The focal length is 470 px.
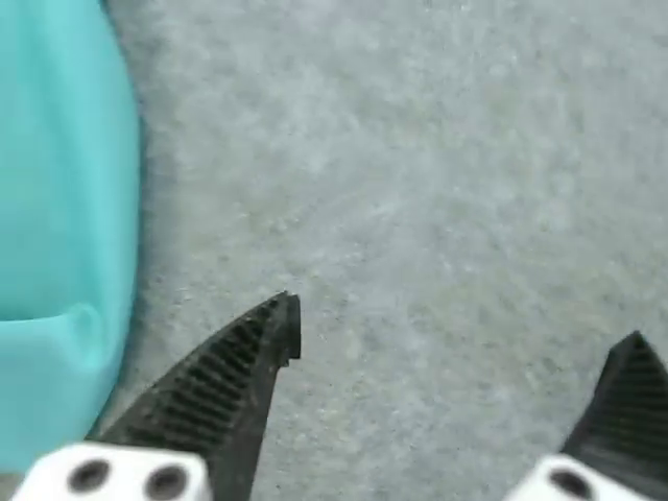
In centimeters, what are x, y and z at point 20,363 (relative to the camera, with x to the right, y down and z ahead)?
(-13.5, 5.2, 20.9)

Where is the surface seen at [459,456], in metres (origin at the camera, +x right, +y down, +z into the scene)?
(0.064, 0.103, 0.231)

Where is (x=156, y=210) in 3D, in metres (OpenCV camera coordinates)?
(-0.075, -0.015, 0.206)

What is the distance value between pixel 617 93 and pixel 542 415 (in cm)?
15.4

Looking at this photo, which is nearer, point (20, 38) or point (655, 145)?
point (20, 38)

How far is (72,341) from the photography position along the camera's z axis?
0.209 m

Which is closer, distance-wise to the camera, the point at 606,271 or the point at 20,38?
the point at 20,38

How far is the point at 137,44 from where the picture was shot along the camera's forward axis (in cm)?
19.8

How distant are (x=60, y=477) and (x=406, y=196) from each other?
0.170m

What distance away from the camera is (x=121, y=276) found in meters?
0.208

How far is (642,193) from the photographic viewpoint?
220 millimetres

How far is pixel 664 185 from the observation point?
0.220 m

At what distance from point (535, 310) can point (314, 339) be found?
105 mm

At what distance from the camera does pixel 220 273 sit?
0.693 feet

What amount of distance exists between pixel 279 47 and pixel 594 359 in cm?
20.5

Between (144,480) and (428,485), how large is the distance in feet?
0.642

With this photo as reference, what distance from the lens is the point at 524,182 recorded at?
21.6cm

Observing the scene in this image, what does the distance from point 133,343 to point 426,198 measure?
5.78 inches

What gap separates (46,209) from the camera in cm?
20.3

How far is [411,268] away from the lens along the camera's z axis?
0.712 feet
